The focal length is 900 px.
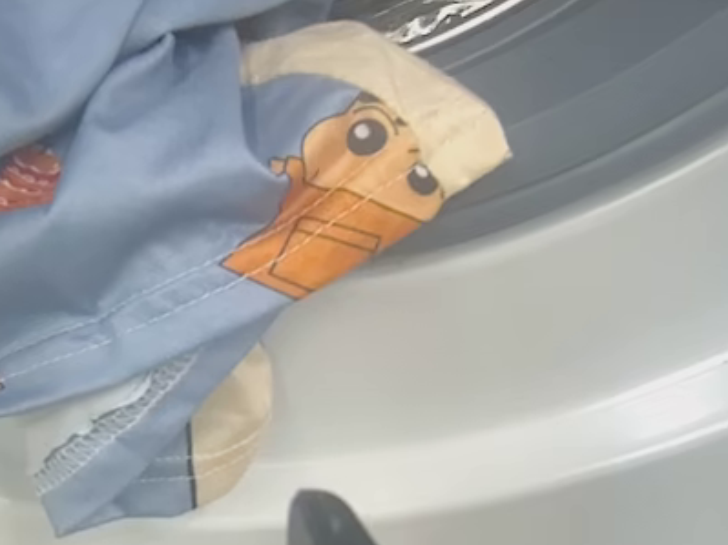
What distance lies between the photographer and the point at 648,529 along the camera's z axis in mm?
293

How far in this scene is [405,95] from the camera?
0.203 m

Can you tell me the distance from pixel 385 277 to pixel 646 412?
84 mm

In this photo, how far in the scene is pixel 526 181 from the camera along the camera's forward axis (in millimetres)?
220

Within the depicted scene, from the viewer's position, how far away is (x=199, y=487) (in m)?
0.225

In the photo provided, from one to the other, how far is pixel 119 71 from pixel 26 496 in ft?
0.421

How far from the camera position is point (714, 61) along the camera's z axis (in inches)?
8.31

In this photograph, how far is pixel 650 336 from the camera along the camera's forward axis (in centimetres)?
25.8

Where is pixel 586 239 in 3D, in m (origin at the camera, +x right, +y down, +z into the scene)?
(0.052, -0.007, 0.240)

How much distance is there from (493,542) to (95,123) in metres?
0.181

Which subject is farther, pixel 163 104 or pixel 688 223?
pixel 688 223

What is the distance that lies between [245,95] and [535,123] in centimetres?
6.4

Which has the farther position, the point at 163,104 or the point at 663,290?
the point at 663,290

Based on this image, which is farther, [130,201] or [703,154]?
[703,154]

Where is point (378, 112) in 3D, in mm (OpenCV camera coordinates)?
(2, -33, 199)

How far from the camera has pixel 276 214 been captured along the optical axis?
19.3 centimetres

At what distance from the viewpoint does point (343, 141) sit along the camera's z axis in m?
0.196

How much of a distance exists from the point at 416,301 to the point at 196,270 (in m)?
0.073

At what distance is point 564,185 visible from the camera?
0.225 m

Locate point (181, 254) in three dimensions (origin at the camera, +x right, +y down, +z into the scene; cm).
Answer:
(-3.7, -0.4, 18.8)

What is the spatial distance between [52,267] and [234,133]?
0.046 m
